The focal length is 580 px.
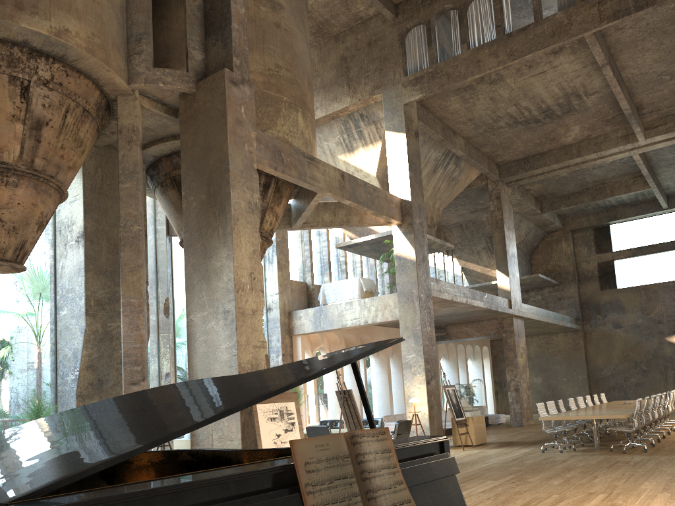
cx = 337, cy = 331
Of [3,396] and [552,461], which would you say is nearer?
[552,461]

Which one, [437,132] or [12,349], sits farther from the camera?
[12,349]

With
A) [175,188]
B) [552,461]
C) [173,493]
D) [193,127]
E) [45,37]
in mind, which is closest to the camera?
[173,493]

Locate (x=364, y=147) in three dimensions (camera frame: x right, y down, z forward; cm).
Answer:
(77, -532, 1679)

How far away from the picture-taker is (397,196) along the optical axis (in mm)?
14854

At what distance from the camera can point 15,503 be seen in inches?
38.7

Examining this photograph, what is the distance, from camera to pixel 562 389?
28.0m

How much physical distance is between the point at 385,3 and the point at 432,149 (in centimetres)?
469

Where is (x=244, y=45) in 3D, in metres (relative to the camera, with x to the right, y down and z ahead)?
(-1.47, -4.54, 9.19)

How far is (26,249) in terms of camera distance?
8.68 m

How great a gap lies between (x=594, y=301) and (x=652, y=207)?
484 cm

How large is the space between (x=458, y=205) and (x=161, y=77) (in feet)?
54.1

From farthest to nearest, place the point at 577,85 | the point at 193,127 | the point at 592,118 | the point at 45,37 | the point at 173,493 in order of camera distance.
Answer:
the point at 592,118, the point at 577,85, the point at 193,127, the point at 45,37, the point at 173,493

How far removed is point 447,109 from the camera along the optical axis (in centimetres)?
1649

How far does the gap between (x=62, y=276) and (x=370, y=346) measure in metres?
10.4

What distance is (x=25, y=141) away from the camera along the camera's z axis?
26.5 feet

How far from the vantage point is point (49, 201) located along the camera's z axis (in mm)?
8744

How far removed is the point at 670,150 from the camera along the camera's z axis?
2058 cm

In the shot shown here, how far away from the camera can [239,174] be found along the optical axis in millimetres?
8737

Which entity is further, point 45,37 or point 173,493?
point 45,37

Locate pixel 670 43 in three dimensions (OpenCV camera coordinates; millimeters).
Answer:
(8022, -6925, 13947)

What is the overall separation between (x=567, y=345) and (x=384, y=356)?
1168cm

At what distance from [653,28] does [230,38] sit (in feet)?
33.4
